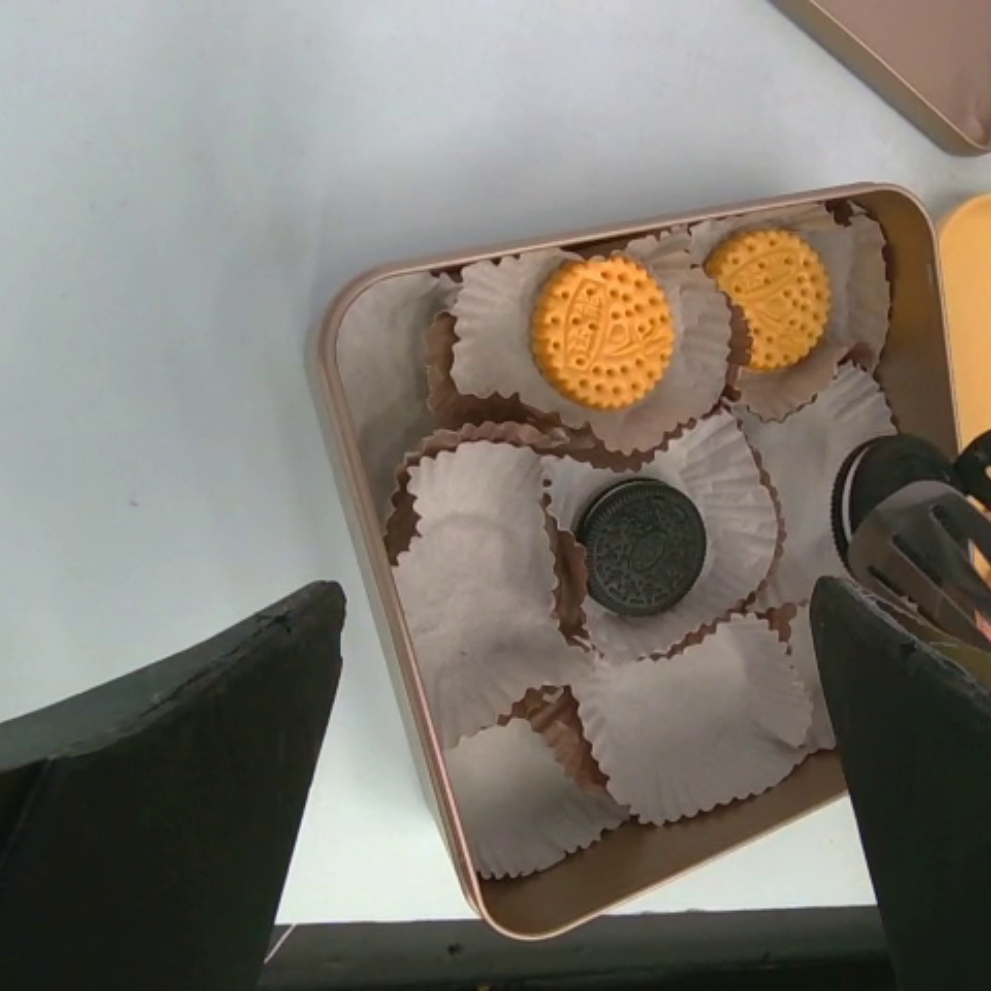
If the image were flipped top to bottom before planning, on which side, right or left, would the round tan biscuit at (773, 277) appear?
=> right
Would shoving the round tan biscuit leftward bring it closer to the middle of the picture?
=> yes
